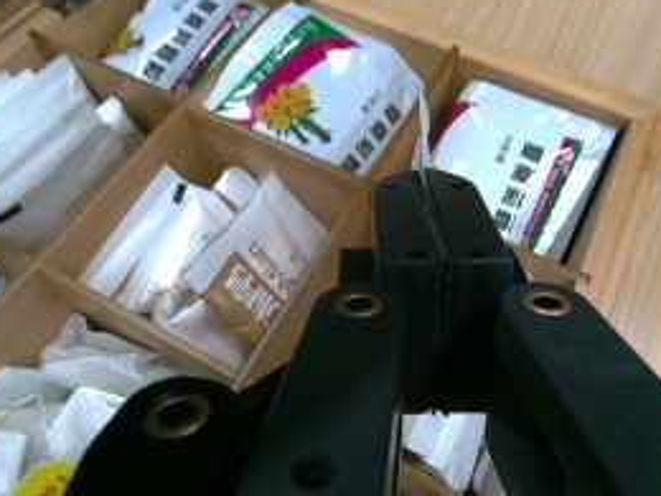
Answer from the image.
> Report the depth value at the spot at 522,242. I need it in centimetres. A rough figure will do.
Around 18 centimetres.
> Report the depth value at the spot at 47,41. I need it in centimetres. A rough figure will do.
Around 21 centimetres.
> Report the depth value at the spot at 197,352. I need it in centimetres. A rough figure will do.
Around 15 centimetres.
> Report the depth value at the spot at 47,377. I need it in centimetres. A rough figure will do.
Around 16 centimetres.
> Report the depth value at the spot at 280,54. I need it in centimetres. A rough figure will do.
Around 20 centimetres.
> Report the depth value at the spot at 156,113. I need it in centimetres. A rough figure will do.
Around 20 centimetres.
